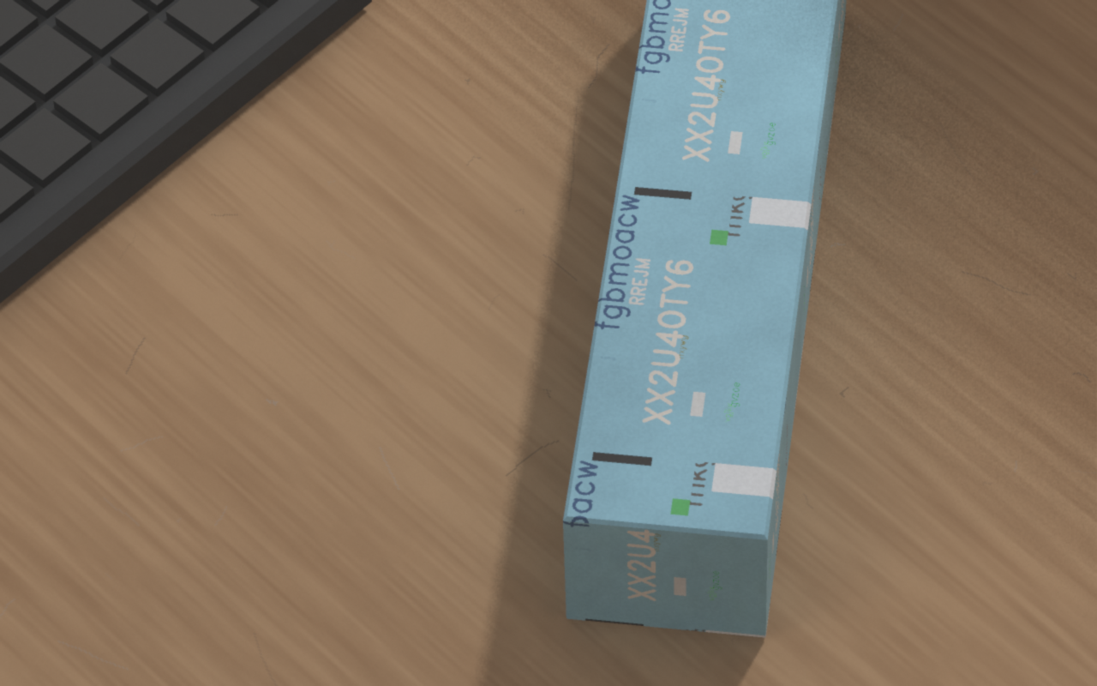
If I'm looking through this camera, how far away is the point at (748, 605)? 1123 mm
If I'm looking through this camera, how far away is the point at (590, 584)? 1124 mm
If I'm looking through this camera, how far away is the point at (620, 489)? 1111 mm
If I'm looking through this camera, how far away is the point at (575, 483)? 1112 mm
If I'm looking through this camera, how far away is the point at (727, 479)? 1112 mm
